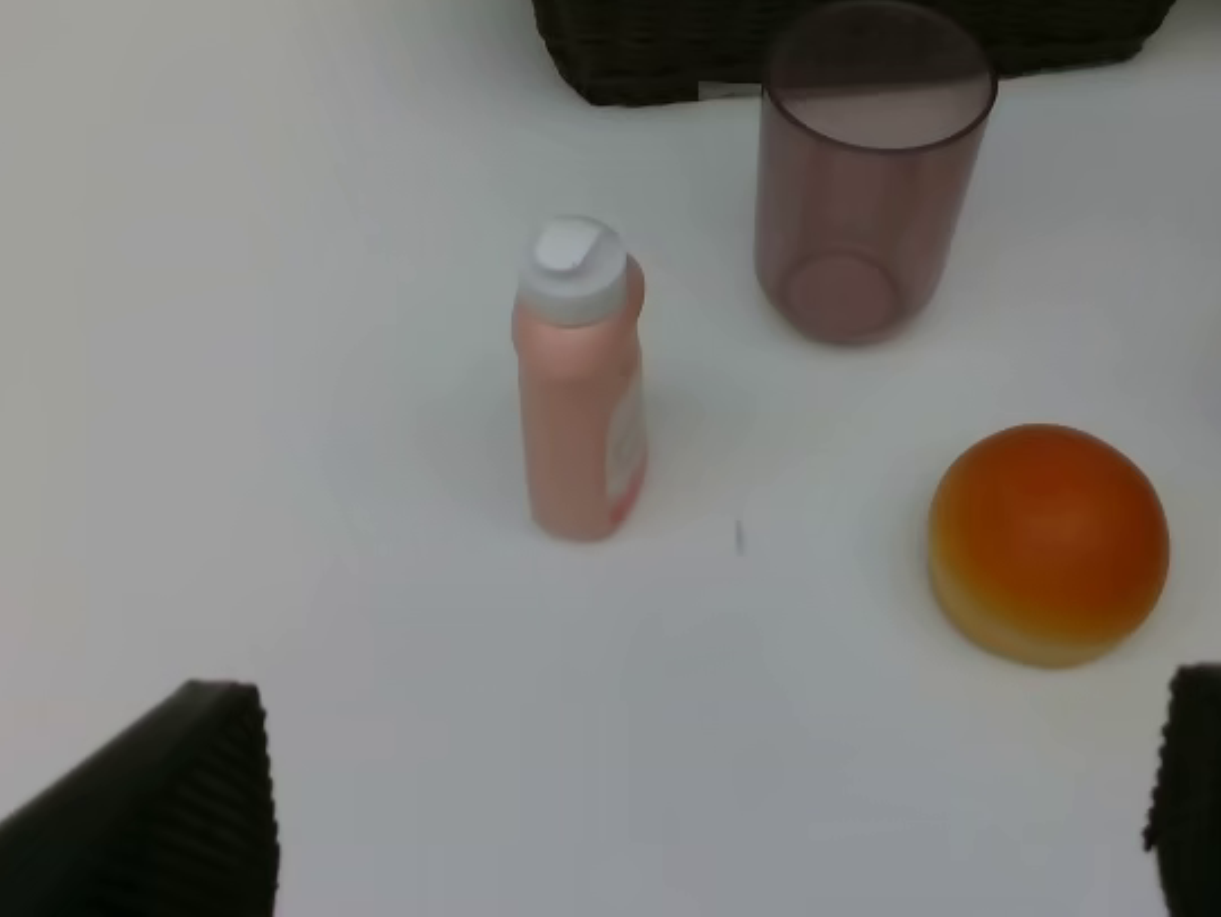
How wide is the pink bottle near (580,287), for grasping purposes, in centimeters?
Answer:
Maybe 3.3 centimeters.
